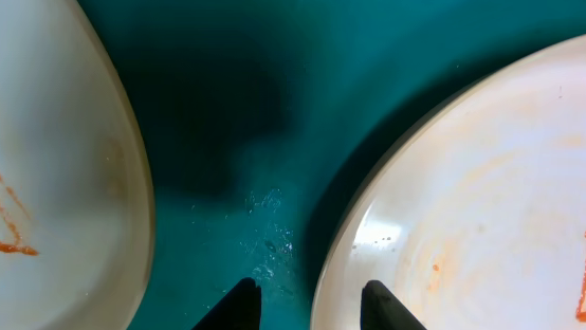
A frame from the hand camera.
does the smeared plate at (500, 216) sit further than 91 mm away from the lens
Write 1 for yes and 0 for no.
1
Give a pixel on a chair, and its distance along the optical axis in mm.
Not in this picture
